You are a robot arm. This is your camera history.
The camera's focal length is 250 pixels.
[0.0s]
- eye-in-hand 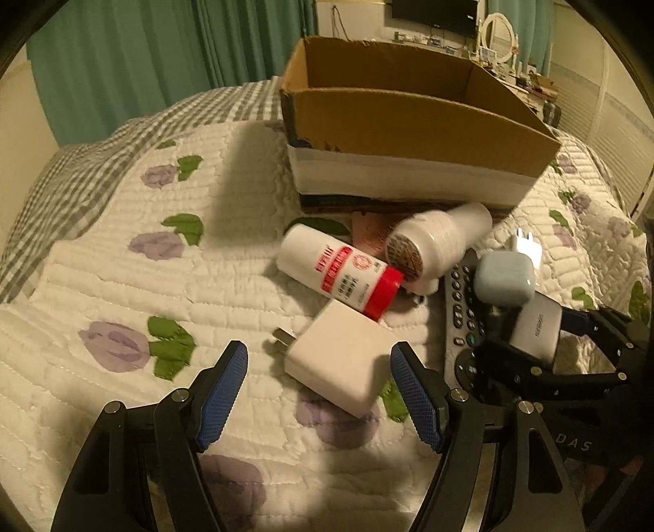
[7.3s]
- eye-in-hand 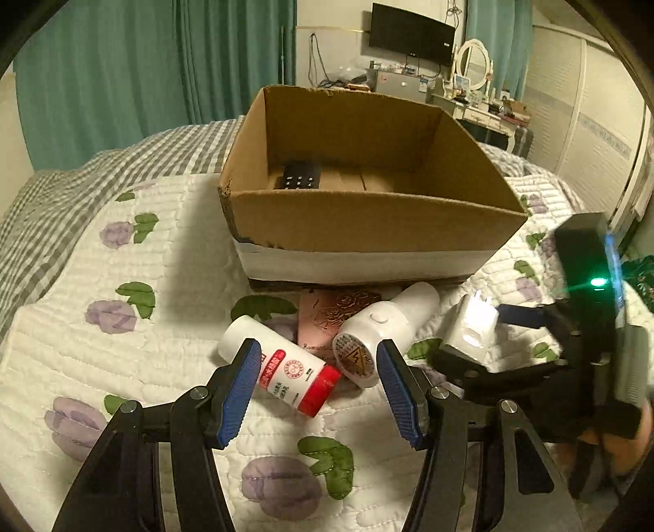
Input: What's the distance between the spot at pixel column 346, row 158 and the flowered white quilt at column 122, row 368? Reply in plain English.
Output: The straight-line distance between the spot at pixel column 346, row 158 and the flowered white quilt at column 122, row 368 is 12.8 in.
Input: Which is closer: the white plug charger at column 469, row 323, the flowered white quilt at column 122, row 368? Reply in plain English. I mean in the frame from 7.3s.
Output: Looking at the white plug charger at column 469, row 323 and the flowered white quilt at column 122, row 368, what sits nearer the lens is the flowered white quilt.
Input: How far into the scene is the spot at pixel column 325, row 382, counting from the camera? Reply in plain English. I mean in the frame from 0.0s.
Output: The spot at pixel column 325, row 382 has a depth from the camera of 4.5 in.
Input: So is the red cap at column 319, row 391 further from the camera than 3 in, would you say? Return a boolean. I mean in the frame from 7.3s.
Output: true
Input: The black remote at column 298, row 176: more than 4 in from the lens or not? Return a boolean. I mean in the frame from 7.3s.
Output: true
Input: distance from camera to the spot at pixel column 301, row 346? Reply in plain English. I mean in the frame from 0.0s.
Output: The camera sees the spot at pixel column 301, row 346 at a depth of 4.7 in.
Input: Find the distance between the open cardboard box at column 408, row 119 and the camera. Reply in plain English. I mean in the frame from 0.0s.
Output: The z-distance from the camera to the open cardboard box at column 408, row 119 is 4.6 in.
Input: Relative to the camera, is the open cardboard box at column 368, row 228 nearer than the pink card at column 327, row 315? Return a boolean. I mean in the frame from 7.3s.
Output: true
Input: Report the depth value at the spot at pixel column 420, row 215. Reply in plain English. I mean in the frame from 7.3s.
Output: By my estimate, the spot at pixel column 420, row 215 is 5.3 in from the camera.
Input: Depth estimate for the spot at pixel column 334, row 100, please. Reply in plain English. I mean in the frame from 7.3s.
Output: The distance from the camera to the spot at pixel column 334, row 100 is 8.9 in.
